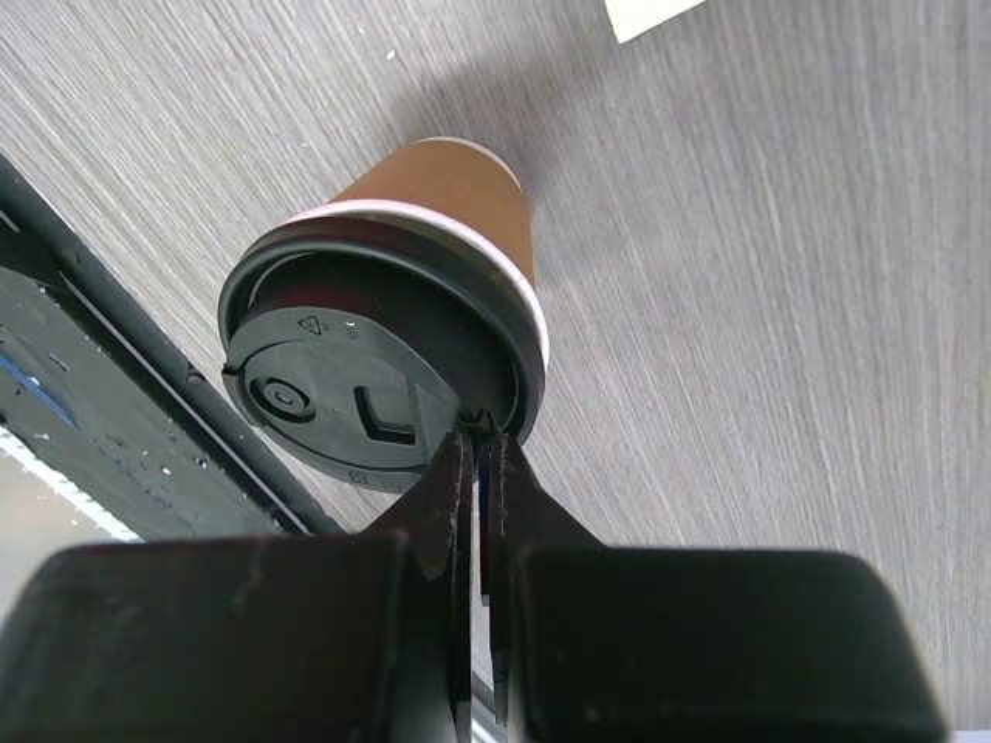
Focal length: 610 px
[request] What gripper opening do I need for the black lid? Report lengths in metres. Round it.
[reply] 0.09
